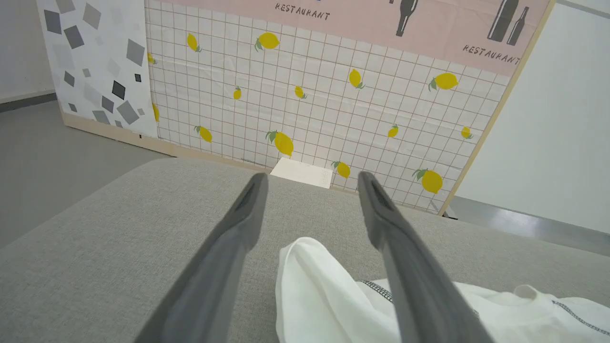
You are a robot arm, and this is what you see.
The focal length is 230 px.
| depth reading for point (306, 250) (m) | 0.19 |
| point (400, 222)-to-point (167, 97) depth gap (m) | 0.85 |
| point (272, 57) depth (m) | 0.79 |
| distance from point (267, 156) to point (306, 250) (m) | 0.80 |
